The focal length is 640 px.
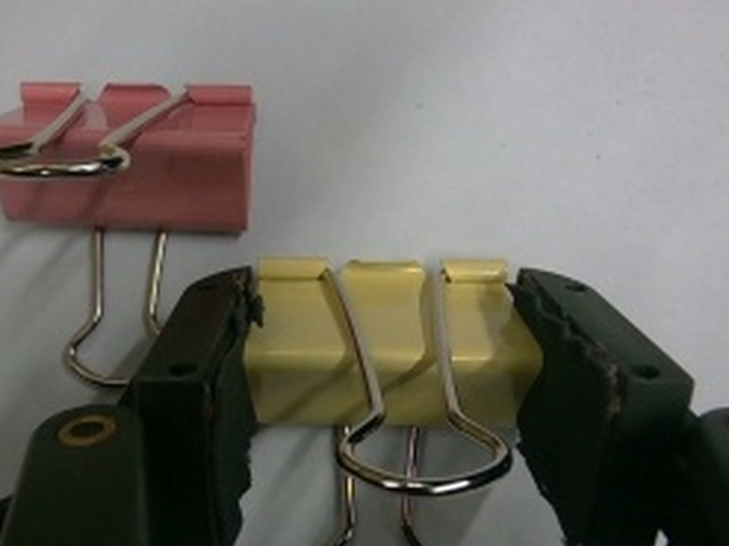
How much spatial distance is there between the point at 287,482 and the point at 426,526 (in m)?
0.024

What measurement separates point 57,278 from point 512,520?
0.088m

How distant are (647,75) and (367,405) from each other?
0.314 feet

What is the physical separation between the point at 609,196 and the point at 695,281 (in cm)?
2.2

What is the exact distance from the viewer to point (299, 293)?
0.093 metres

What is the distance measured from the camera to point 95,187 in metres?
0.102

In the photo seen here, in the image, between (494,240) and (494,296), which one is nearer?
(494,296)

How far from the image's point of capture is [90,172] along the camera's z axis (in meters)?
0.074

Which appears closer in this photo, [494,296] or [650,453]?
[650,453]

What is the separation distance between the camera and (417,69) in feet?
0.428

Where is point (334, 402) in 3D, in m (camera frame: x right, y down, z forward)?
(-0.004, 0.017, 0.086)

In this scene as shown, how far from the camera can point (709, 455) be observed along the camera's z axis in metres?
0.062

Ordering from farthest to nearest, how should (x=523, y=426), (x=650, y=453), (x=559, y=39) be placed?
(x=559, y=39) > (x=523, y=426) > (x=650, y=453)

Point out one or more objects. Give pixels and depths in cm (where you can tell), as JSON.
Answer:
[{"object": "pink clip", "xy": [131, 157]}, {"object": "yellow clip", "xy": [379, 343], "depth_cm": 8.6}]

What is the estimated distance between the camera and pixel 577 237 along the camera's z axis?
0.401 feet

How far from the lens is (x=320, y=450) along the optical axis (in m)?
0.105

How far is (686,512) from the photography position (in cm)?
6.7

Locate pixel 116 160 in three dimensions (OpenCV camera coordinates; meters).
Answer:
(-0.030, -0.013, 0.075)
